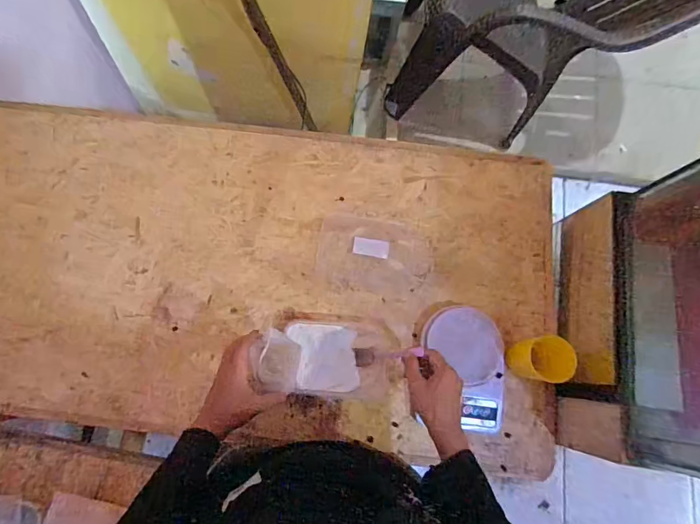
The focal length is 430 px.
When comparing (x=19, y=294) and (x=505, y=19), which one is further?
(x=505, y=19)

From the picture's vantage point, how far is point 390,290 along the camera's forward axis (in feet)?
2.579

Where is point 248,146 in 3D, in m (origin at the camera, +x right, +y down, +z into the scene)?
(-0.201, -0.226, 0.821)

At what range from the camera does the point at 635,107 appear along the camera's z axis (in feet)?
6.734

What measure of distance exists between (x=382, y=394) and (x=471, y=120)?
1.262 m

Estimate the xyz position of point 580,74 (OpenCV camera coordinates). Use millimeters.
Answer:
(856, -708, 1721)

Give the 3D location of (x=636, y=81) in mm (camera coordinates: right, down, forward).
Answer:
(1238, -792, 2021)

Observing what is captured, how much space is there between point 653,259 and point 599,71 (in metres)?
1.321

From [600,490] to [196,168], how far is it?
5.262 ft

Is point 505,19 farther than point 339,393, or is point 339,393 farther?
point 505,19

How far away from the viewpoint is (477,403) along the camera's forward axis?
0.731 meters

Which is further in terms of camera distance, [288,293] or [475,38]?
[475,38]

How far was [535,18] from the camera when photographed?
129.3cm

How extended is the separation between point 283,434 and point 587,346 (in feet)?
1.787

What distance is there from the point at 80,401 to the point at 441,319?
63.5 centimetres

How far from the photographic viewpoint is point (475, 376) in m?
0.734

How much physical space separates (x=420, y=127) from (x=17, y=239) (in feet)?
4.829

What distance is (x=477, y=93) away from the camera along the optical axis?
1.621 metres

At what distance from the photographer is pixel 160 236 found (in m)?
0.756

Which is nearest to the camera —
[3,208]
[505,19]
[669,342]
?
[669,342]

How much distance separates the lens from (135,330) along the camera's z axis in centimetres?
72.1

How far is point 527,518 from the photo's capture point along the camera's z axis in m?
1.440

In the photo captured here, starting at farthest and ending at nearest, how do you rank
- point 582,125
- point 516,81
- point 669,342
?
point 582,125 → point 516,81 → point 669,342
